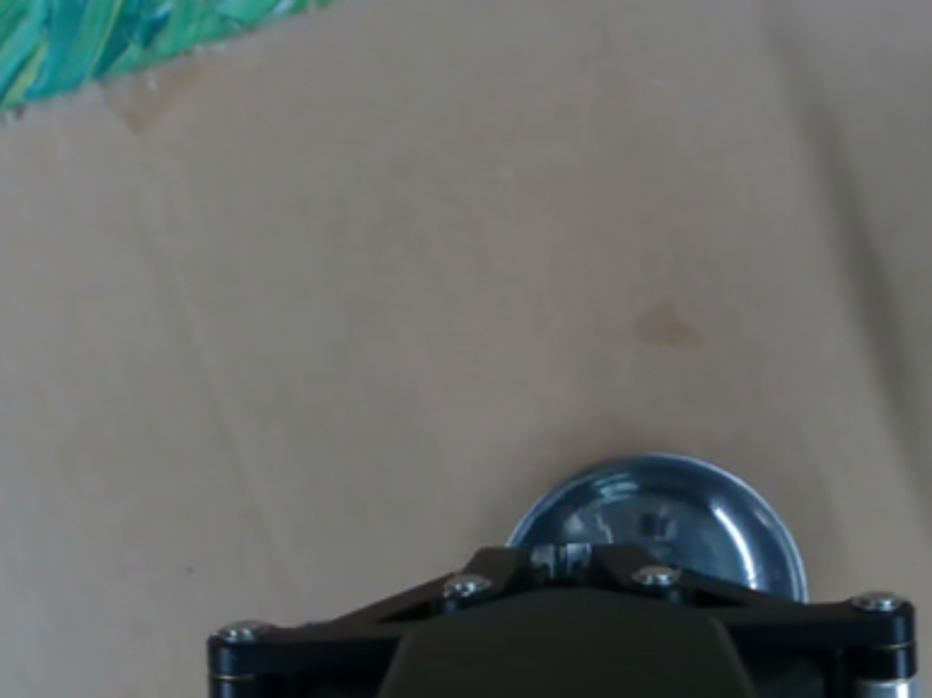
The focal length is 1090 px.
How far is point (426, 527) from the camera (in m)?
0.28
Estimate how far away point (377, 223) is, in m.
0.27
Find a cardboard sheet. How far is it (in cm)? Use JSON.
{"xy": [394, 242], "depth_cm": 27.5}
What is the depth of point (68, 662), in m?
0.28
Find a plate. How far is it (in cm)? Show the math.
Pixel: (653, 518)
Edges: (551, 491), (793, 538)
Span in the image = √((793 - 551)² + (538 - 491)²) = 247 px
True span ≈ 6.2 cm
Depth = focal length · true span / span in the image = 1090 · 6.2 / 247 = 27.4 cm
